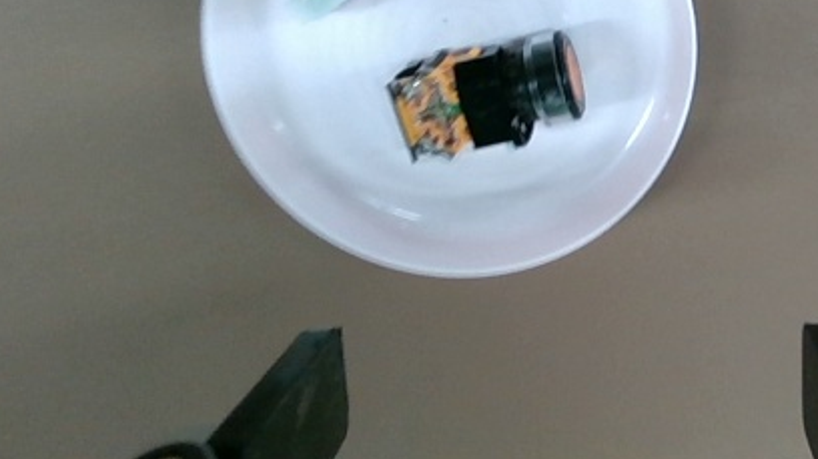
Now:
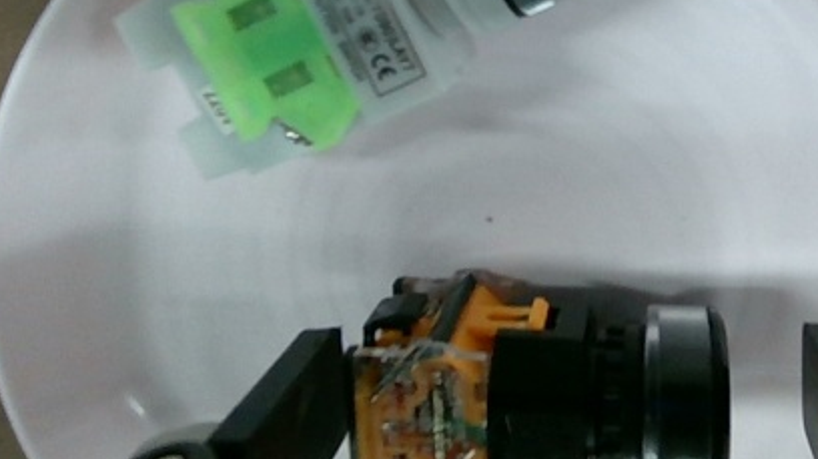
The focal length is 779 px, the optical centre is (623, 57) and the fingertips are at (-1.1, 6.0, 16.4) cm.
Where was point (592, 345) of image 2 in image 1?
[502, 59]
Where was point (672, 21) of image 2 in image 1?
out of view
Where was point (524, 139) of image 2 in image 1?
out of view
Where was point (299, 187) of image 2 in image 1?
[349, 25]
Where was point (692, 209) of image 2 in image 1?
out of view
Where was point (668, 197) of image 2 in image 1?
out of view
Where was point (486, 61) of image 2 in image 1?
out of view
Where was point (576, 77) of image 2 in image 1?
out of view
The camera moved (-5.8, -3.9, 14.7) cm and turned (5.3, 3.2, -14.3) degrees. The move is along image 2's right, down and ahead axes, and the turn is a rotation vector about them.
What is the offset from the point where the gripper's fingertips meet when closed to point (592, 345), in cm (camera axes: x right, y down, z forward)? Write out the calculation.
In image 1: (502, 59)
Lens distortion: small
Corrected for the turn = (502, 59) rotated by (-5.3, -3.2, 14.3) degrees = (451, 95)
Parallax in y = 95 - 345 = -250 px
Pixels from centre = 95 - 57 = 38 px
Depth = (focal length · move down - pixels from centre · move ahead) / parallax = (779 · (-3.9) - 38 · 14.7) / (-250) = (-3038.1 - 558.6) / (-250) = -3596.7 / (-250) = 14.4 cm
Right of the camera = (x - centre x) · depth / focal length = (592 - 623) · 14.4 / 779 = -0.6 cm
Down from the camera = (y - centre y) · depth / focal length = (345 - 57) · 14.4 / 779 = 5.3 cm
Offset = (right, down, depth) - fingertips = (-0.6, 5.3, 14.4) - (-1.1, 6.0, 16.4) = (0.5, -0.7, -2.0) cm
Between the fingers? yes
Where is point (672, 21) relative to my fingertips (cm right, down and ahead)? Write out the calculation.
In image 1: out of view, so can't triangulate
Estimated depth ≈ 15.0 cm
Right of the camera = (x - centre x) · depth / focal length = (672 - 623) · 15.0 / 779 = 0.9 cm
Down from the camera = (y - centre y) · depth / focal length = (21 - 57) · 15.0 / 779 = -0.7 cm
Offset = (right, down, depth) - fingertips = (0.9, -0.7, 15.0) - (-1.1, 6.0, 16.4) = (2.0, -6.7, -1.4) cm
Between the fingers? no
